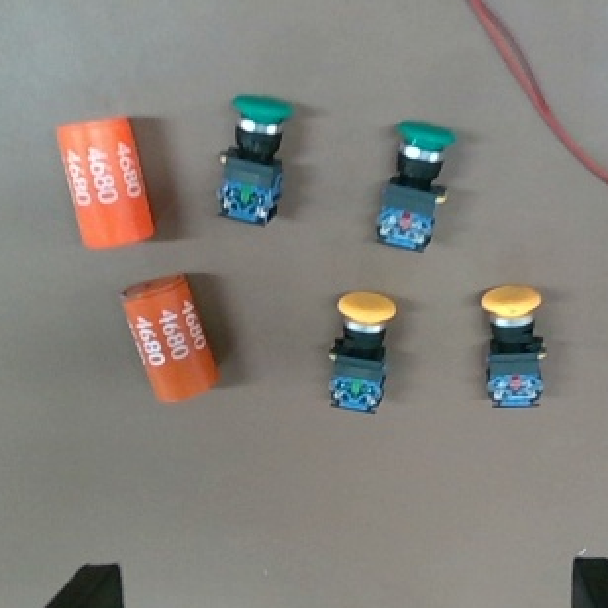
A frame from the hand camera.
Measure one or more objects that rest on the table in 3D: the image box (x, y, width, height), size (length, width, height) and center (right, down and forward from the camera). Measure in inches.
green push button: [398, 120, 59, 31], [1.2, 0.5, 1.2], [3.0, -4.2, 18.7] in
green push button: [233, 94, 61, 30], [1.3, 0.6, 1.3], [-1.0, -4.9, 19.3] in
orange cylinder: [57, 118, 98, 131], [3.1, 1.7, 1.7], [-4.9, -3.2, 20.5] in
yellow push button: [481, 286, 60, 34], [1.4, 0.6, 1.2], [5.4, -0.1, 19.5] in
yellow push button: [337, 292, 59, 34], [1.4, 0.6, 1.2], [1.7, 0.1, 20.4] in
orange cylinder: [122, 273, 96, 129], [3.3, 1.7, 1.6], [-3.4, 0.8, 21.5] in

